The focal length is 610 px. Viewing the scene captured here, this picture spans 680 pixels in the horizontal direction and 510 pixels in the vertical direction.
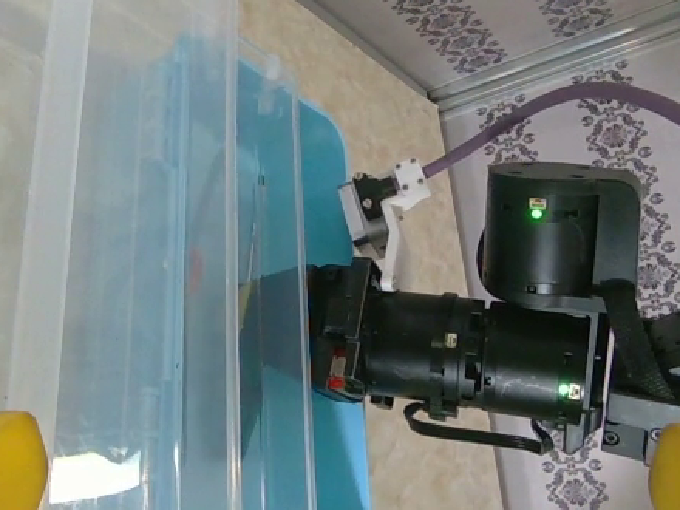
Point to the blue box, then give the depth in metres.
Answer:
[339, 501], 0.356 metres

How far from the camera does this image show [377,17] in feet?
2.197

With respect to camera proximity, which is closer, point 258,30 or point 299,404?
point 299,404

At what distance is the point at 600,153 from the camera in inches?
29.90

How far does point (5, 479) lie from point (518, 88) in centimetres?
82.9

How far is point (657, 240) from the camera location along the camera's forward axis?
714mm

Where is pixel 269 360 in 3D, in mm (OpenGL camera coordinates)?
(-33, -50, -292)

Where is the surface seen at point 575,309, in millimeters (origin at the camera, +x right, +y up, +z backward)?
(106, -24, -273)

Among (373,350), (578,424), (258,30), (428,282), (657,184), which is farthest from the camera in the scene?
(657,184)

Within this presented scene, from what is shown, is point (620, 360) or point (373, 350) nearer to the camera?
point (620, 360)

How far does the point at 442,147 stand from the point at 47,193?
0.684 meters

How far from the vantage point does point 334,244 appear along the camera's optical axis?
40.8cm

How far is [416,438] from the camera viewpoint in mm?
575

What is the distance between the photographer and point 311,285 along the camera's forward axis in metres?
0.323

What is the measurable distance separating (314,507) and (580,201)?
6.87 inches

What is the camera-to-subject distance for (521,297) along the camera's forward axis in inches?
10.89

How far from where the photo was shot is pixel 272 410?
0.286 metres

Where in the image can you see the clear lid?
(138,238)

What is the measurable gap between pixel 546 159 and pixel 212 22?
63.8 cm
